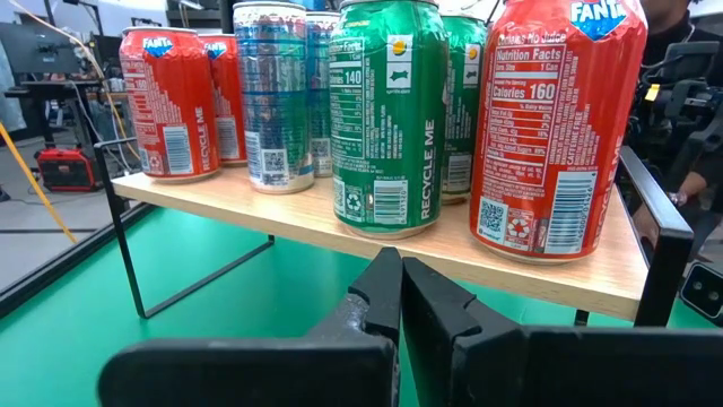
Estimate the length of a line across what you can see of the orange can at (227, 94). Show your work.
Real size ≈ 12.3 cm
Edge pixels: (217, 33), (239, 164)
Size in pixels = √((239 − 217)² + (164 − 33)²) = 133 px
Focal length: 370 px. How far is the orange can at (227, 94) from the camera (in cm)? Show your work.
Distance = focal length × real size ÷ size in pixels = 370 × 12.3 ÷ 133 = 34.2 cm
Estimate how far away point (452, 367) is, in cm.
6.2
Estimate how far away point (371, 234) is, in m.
0.217
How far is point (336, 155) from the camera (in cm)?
20.9
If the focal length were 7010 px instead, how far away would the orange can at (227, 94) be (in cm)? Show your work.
Distance = focal length × real size ÷ size in pixels = 7010 × 12.3 ÷ 133 = 648.3 cm
